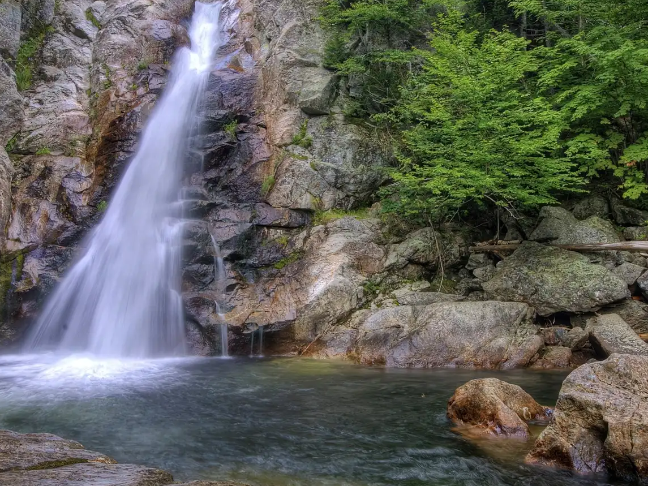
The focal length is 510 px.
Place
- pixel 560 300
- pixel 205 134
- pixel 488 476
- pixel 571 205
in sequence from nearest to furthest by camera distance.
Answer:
pixel 488 476 < pixel 560 300 < pixel 571 205 < pixel 205 134

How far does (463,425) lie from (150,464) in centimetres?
429

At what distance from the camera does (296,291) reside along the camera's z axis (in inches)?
542

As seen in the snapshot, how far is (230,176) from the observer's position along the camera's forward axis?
16.6 m

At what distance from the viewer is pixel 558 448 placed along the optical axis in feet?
19.7

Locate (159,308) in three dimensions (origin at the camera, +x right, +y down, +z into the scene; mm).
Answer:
(-4435, 1732, 13959)

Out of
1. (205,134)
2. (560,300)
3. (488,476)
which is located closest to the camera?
(488,476)

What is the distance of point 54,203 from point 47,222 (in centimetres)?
74

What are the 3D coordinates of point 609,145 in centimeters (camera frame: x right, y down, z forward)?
(738, -253, 1297)

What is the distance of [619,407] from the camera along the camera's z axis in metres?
5.82

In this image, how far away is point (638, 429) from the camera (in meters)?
5.62

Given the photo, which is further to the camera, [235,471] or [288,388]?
[288,388]

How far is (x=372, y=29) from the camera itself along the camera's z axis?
757 inches

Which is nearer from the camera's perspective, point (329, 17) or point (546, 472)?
point (546, 472)

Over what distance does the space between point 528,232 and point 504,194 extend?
2.08m

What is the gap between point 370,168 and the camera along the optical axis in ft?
54.0

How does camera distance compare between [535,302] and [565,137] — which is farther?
[565,137]

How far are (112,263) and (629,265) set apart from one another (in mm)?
13465

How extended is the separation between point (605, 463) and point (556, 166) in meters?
7.99

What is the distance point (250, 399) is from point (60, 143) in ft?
39.7

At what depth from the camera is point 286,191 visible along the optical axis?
52.4ft

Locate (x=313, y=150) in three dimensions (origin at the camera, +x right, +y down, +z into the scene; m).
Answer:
(-0.35, -3.12, 16.85)

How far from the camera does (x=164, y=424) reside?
774cm
